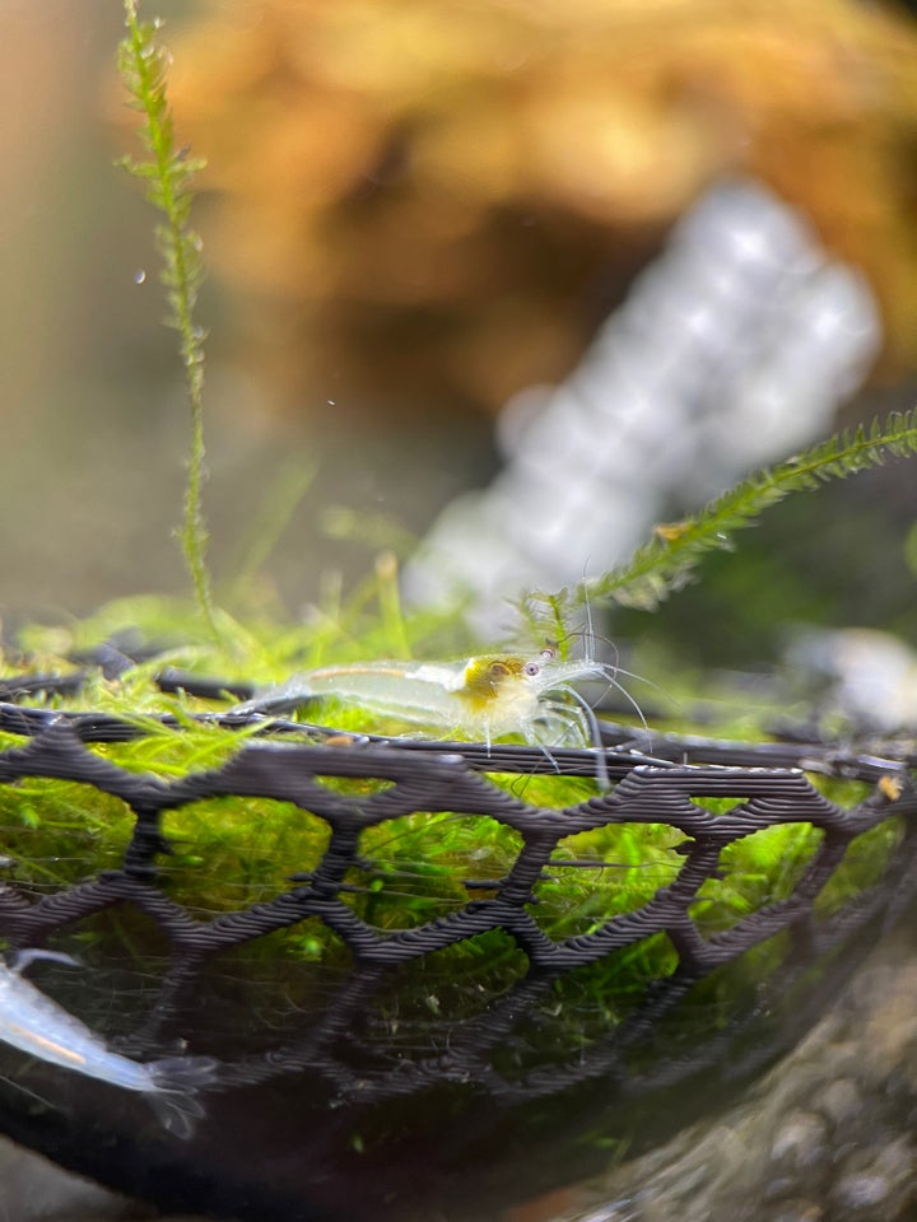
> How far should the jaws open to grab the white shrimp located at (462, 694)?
4 millimetres
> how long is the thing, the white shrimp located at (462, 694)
22 millimetres
